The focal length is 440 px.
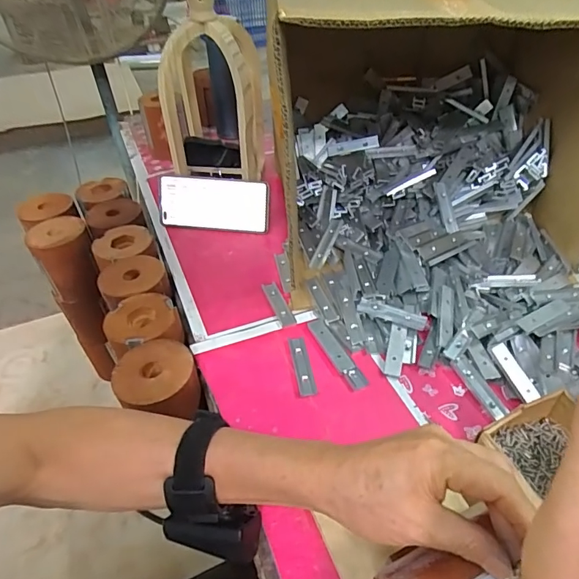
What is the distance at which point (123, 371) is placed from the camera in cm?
45.0

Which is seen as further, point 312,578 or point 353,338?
point 353,338

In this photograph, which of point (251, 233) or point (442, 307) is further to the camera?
point (251, 233)

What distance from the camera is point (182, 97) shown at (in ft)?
2.151

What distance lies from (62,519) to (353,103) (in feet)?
2.501

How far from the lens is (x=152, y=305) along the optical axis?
52.1 centimetres

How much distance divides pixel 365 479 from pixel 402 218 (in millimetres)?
451

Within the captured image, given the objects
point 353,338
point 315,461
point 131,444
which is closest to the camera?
point 315,461

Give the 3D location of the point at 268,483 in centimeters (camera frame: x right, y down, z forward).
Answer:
(-1.3, 12.7, 29.0)

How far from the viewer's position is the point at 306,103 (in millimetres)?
699

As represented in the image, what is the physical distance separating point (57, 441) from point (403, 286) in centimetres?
38.5

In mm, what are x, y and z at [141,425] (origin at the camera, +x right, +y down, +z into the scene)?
(-106, 98, 327)

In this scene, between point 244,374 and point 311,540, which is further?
point 244,374

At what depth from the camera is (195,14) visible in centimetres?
55.7

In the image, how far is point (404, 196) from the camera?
26.09 inches

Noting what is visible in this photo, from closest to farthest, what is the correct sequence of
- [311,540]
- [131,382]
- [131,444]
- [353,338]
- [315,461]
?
1. [315,461]
2. [131,444]
3. [311,540]
4. [131,382]
5. [353,338]

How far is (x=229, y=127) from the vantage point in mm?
845

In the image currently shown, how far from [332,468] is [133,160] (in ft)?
2.513

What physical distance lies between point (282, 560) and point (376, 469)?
0.142m

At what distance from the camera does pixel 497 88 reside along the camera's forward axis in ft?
2.239

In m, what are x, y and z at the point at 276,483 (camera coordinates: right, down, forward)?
(-0.008, 0.125, 0.288)

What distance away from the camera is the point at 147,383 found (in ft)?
1.444

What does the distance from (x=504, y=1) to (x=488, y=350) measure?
38.9 centimetres
